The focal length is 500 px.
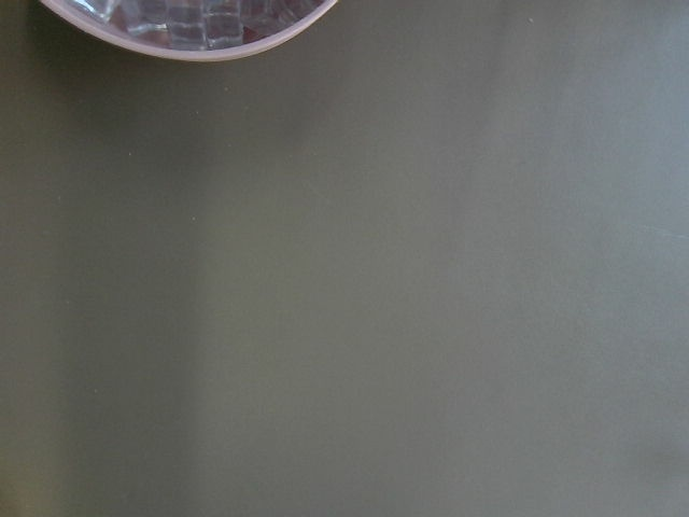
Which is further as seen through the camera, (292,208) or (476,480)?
(476,480)

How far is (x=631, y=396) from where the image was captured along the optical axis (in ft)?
1.335

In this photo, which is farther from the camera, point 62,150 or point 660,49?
point 660,49

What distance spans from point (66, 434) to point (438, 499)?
0.942 ft

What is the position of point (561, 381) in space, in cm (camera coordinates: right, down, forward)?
(17.2, 10.0, 39.7)

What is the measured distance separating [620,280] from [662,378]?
0.095 m

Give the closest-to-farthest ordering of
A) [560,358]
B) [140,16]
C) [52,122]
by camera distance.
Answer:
[140,16] → [52,122] → [560,358]

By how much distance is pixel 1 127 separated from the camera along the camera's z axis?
321 mm

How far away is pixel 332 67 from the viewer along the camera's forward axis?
0.340 m

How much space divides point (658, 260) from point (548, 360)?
11.7 cm

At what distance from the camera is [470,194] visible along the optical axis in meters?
0.365

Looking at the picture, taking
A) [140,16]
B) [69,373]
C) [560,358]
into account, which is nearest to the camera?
[140,16]

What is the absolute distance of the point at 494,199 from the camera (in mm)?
368

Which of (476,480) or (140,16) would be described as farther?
(476,480)

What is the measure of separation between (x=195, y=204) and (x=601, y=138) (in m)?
0.300

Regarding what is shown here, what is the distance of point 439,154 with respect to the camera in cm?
35.8

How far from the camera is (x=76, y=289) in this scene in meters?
0.343

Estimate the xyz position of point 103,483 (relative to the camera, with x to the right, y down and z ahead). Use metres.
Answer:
(-0.178, 0.167, 0.366)

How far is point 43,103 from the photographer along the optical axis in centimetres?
32.2

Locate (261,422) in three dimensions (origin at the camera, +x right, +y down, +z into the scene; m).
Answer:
(-0.064, 0.124, 0.373)

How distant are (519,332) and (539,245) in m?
0.069

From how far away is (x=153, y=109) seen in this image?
0.331m

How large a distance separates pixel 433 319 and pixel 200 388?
179 millimetres
